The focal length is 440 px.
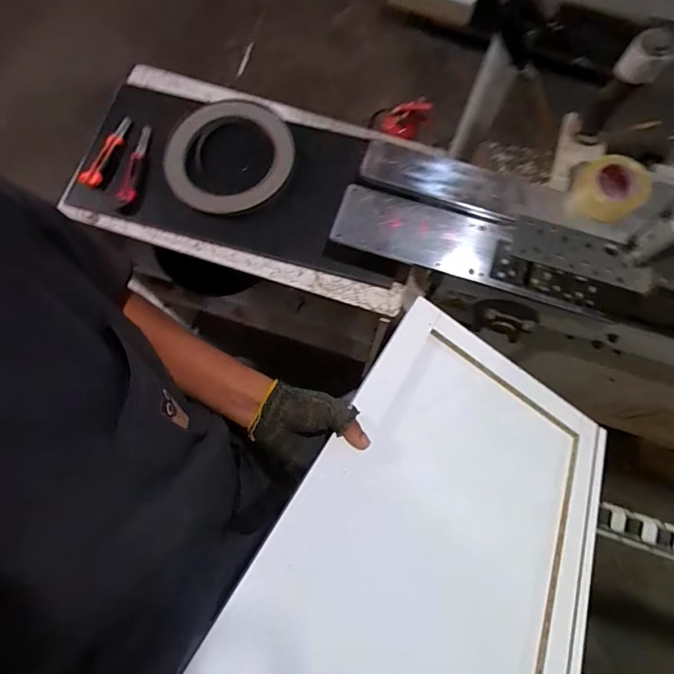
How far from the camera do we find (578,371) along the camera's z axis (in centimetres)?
107.3

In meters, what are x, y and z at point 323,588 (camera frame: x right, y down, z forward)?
(-0.013, 0.253, 0.442)

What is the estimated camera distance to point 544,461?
63.2cm

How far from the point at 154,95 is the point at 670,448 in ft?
5.915

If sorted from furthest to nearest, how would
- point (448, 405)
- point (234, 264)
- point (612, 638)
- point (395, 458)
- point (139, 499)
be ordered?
point (612, 638) > point (234, 264) > point (448, 405) > point (395, 458) > point (139, 499)

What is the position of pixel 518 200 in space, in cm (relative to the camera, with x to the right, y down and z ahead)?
(33.9, -25.6, 82.1)

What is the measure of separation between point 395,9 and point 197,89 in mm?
1493

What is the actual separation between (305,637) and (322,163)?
0.895 meters

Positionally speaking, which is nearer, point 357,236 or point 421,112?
point 357,236

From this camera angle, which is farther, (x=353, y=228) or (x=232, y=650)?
(x=353, y=228)

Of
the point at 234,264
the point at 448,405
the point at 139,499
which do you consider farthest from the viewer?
the point at 234,264

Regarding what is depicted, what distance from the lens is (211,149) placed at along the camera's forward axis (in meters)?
0.969

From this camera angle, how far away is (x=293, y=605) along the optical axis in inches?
16.56

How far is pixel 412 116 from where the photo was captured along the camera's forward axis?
4.801 feet

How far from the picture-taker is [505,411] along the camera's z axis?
65.2cm

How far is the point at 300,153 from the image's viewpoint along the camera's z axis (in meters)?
1.009

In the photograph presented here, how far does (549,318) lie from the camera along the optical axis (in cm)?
86.0

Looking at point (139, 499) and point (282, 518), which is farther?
point (282, 518)

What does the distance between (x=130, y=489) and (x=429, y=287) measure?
69.9 cm

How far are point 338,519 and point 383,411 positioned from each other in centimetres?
14.9

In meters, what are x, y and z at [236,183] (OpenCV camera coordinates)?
(-0.215, -0.328, 0.936)

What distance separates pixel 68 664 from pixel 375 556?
0.308 m

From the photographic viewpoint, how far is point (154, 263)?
1121mm
